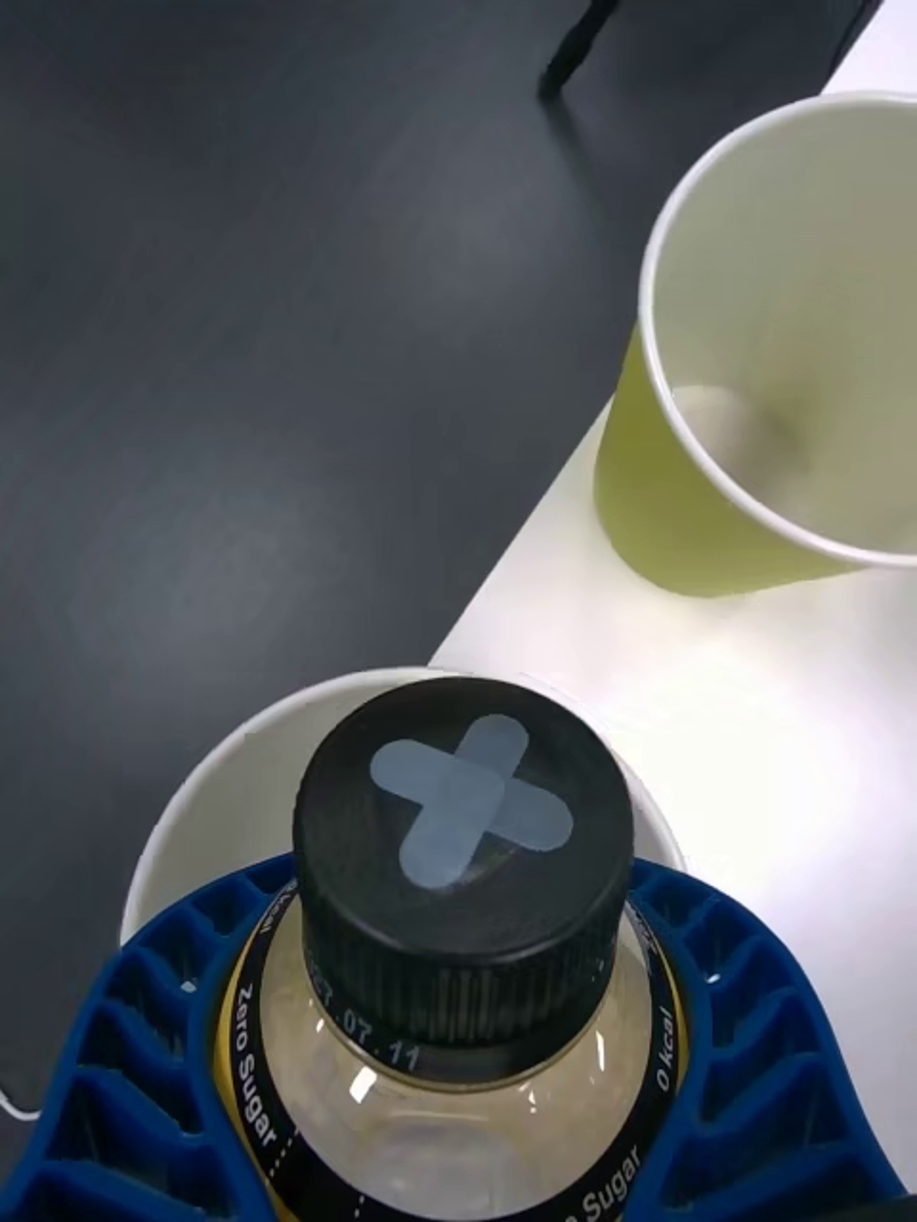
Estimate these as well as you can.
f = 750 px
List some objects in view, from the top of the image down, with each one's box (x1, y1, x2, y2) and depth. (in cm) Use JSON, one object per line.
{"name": "green paper cup", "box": [594, 95, 917, 596], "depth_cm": 52.1}
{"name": "white paper cup", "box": [120, 668, 684, 943], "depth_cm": 31.3}

